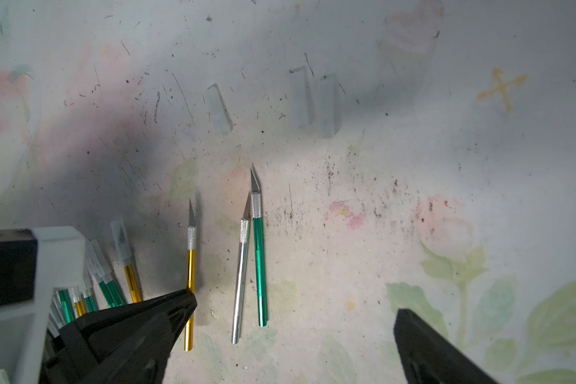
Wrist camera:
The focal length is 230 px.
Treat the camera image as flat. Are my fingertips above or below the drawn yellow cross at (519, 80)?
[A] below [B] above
A
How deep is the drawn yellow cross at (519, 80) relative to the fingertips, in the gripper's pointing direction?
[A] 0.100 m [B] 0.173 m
A
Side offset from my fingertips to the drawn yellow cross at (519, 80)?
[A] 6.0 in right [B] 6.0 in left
A
